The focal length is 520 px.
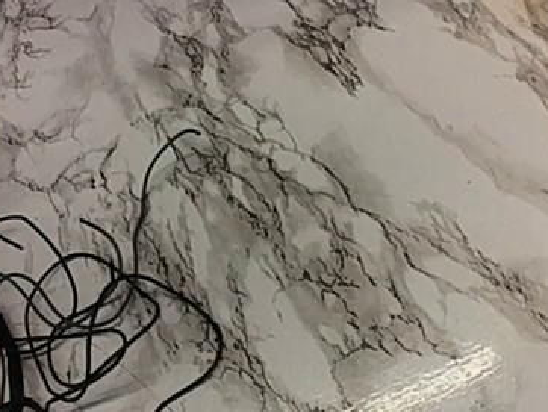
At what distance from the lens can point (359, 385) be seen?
0.210m

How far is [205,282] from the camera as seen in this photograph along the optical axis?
0.238 m

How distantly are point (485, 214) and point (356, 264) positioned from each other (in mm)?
69

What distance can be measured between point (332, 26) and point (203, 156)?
0.117m

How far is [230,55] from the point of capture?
30.2 centimetres

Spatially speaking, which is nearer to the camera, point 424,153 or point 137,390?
point 137,390

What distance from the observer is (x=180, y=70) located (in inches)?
11.84

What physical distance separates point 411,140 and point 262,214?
0.086m

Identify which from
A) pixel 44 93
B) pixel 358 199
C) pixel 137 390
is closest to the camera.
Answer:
pixel 137 390

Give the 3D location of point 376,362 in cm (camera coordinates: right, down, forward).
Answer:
(4.4, 6.7, 21.4)

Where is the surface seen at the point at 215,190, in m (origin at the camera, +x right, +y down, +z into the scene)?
(-0.029, -0.008, 0.260)

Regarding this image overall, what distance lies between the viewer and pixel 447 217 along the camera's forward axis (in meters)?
0.242

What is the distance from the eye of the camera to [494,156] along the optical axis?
0.837 ft

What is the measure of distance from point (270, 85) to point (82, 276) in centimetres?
14.4

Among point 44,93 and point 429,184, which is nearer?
point 429,184

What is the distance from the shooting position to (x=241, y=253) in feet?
0.798

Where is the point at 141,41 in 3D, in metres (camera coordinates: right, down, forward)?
(-0.084, -0.105, 0.316)

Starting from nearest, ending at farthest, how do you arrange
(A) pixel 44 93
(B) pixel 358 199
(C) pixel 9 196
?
(B) pixel 358 199 → (C) pixel 9 196 → (A) pixel 44 93

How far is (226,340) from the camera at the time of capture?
225 millimetres

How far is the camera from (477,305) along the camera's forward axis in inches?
8.69

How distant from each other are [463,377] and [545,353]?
41mm

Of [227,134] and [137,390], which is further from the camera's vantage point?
[227,134]
